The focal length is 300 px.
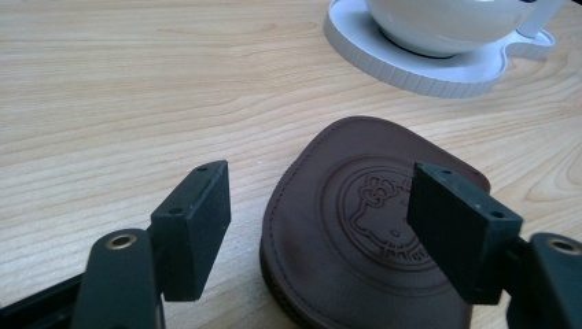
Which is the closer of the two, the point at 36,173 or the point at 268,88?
the point at 36,173

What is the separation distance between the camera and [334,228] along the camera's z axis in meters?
0.11

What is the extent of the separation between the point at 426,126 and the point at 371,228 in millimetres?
123

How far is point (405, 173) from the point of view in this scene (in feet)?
0.45

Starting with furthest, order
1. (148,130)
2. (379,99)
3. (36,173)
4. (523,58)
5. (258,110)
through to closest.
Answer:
(523,58) → (379,99) → (258,110) → (148,130) → (36,173)

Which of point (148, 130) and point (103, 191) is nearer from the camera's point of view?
point (103, 191)

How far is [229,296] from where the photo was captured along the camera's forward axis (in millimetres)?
116

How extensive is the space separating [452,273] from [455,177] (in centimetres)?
2.7

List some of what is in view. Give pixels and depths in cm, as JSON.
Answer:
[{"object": "brown leather pouch", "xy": [367, 226], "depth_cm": 11.6}, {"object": "shiny bowl", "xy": [446, 23], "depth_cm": 20.7}]

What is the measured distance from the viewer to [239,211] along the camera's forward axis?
14.1 cm

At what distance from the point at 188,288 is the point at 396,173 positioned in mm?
100

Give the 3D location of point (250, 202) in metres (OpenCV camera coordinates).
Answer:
(-0.019, 0.019, 0.145)

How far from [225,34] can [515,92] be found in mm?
256

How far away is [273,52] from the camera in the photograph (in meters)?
0.24

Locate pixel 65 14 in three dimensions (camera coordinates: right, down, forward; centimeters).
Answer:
(-17.0, -11.3, 22.3)

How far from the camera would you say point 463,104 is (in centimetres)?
23.4

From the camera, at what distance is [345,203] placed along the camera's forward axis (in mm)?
121

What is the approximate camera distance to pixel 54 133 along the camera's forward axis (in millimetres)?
151
